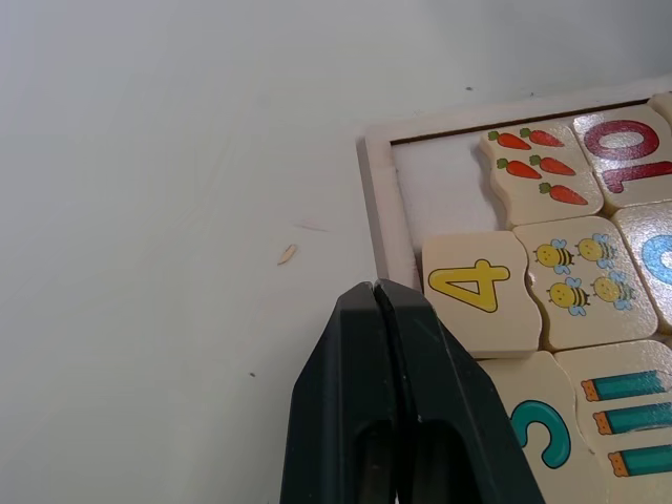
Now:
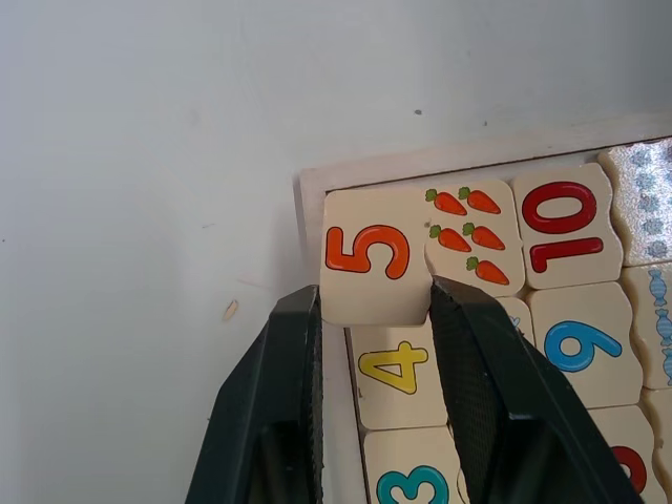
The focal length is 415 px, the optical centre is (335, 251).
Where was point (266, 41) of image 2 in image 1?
[335, 46]
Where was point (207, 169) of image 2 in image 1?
[276, 130]
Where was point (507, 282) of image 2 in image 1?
[585, 203]
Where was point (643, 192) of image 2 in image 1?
out of view
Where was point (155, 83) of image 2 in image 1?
[236, 75]
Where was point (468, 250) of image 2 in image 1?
[539, 177]
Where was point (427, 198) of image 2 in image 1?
[490, 138]
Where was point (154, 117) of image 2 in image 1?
[232, 96]
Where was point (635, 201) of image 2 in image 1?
out of view
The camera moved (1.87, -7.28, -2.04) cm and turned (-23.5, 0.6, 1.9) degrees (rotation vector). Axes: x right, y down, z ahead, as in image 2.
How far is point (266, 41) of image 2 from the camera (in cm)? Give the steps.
Match in image 1: (335, 46)
Lens distortion: small
Corrected for the turn = (335, 46) rotated by (23.5, -0.6, -1.9) degrees = (317, -240)
Shift in y = -240 − 41 = -281 px
Pixels from centre = -240 − 251 = -491 px
Depth = (focal length × move down − pixels from centre × move ahead) / shift = (415 × (-7.28) − (-491) × (-2.04)) / (-281) = (-3021.2 − 1001.64) / (-281) = -4022.84 / (-281) = 14.3 cm
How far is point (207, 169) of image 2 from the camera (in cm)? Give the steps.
Match in image 1: (276, 130)
Lens distortion: small
Corrected for the turn = (276, 130) rotated by (23.5, -0.6, -1.9) degrees = (248, -92)
Shift in y = -92 − 169 = -261 px
Pixels from centre = -92 − 251 = -343 px
Depth = (focal length × move down − pixels from centre × move ahead) / shift = (415 × (-7.28) − (-343) × (-2.04)) / (-261) = (-3021.2 − 699.72) / (-261) = -3720.92 / (-261) = 14.3 cm
